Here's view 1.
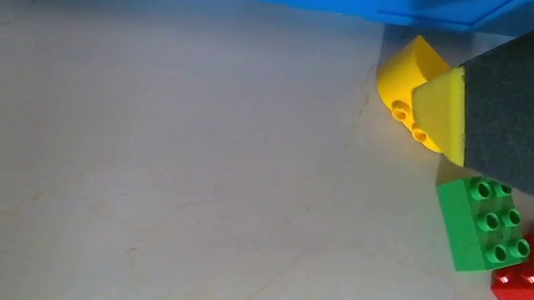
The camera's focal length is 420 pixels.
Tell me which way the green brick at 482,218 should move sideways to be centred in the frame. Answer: left
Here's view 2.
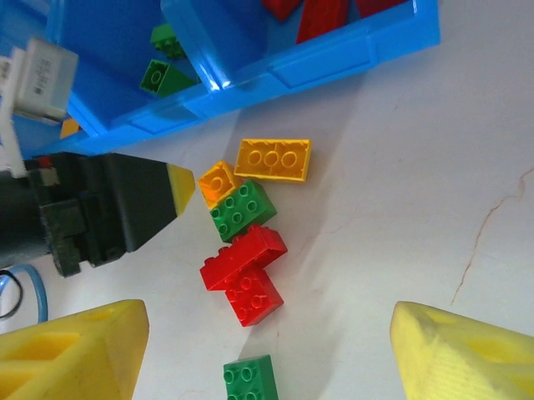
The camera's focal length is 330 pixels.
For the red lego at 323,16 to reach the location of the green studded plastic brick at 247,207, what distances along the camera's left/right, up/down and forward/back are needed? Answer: left 6.1 cm, down 15.4 cm, back 0.1 cm
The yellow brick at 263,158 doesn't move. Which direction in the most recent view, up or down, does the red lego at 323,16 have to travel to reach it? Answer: down
